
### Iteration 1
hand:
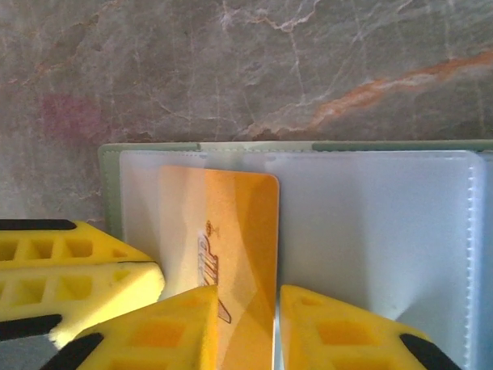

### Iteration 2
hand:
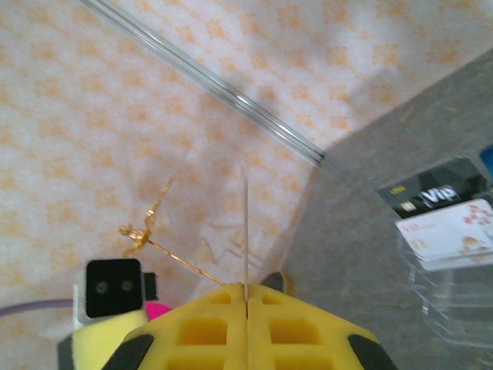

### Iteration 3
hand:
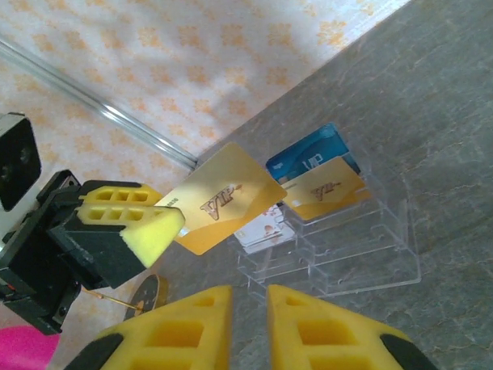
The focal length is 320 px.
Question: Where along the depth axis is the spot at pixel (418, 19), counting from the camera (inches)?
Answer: 17.4 inches

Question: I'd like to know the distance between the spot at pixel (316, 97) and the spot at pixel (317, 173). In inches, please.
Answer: 12.1 inches

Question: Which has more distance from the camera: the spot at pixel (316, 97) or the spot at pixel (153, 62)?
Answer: the spot at pixel (153, 62)

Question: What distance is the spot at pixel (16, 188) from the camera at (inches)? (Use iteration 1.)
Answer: 9.0 inches

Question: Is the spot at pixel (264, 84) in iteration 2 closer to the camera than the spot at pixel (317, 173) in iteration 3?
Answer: no

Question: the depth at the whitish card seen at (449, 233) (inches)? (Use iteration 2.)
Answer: 10.7 inches

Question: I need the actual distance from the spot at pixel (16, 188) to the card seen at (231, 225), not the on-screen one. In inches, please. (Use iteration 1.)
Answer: 8.2 inches

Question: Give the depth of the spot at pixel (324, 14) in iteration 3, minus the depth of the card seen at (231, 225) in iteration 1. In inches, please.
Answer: 17.3 inches

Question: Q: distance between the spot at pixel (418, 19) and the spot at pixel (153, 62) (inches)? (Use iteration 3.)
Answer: 21.1 inches

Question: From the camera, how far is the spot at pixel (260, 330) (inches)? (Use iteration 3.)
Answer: 15.2 inches

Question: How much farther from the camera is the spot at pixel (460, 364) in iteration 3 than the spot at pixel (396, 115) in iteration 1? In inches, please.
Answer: 5.4 inches

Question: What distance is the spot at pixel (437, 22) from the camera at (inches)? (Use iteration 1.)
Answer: 2.9 inches

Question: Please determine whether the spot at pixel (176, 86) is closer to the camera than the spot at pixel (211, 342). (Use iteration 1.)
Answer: no

